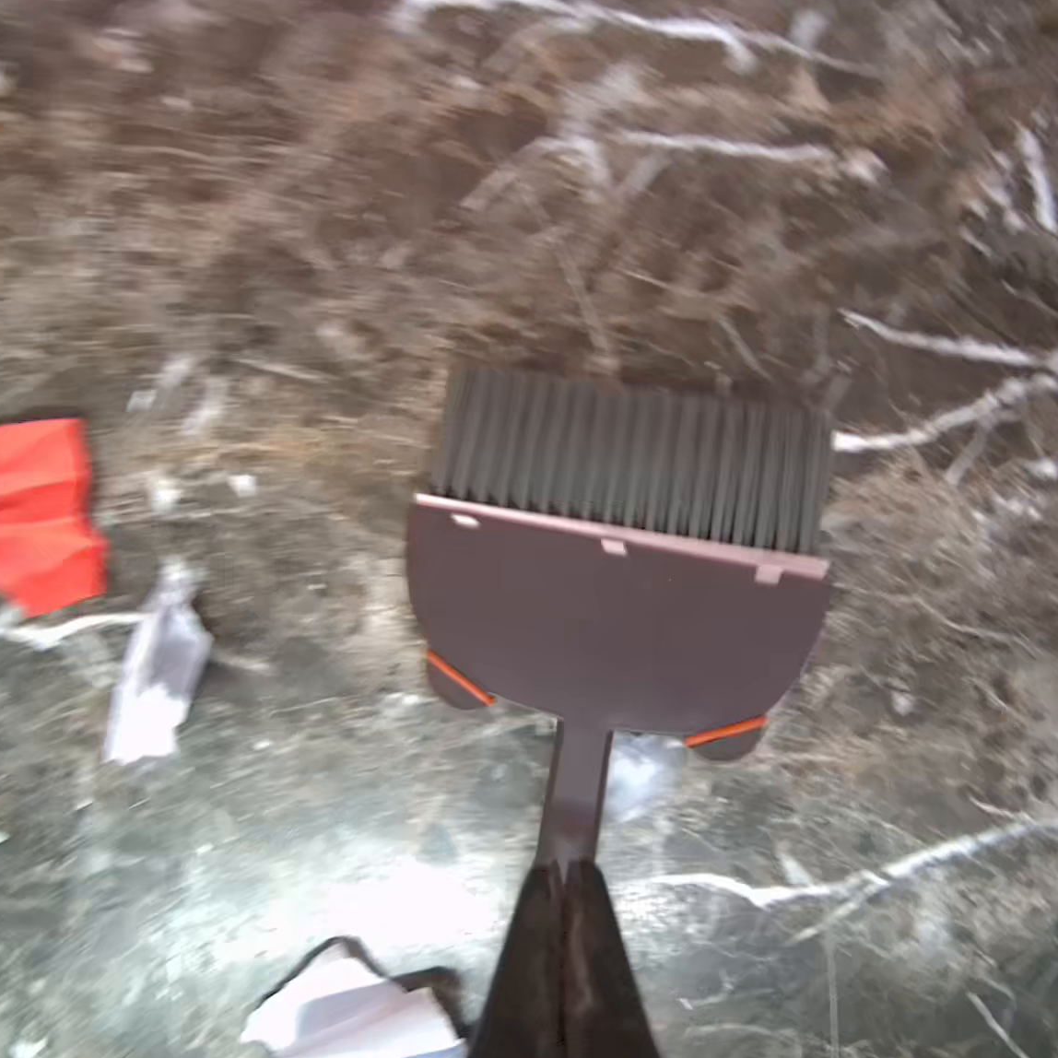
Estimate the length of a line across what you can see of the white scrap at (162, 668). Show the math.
True size: about 2.8 cm
Edge pixels: (125, 656), (198, 681)
Apparent size = sqrt((198 - 125)^2 + (681 - 656)^2) = 77 px
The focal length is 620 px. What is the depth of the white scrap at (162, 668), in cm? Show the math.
Distance from the camera = focal length * true size / apparent size = 620 * 2.8 / 77 = 22.5 cm
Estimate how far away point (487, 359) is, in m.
0.246
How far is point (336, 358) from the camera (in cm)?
24.5
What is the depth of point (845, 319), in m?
0.249
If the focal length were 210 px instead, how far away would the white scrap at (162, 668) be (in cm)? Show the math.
Distance from the camera = focal length * true size / apparent size = 210 * 2.8 / 77 = 7.6 cm
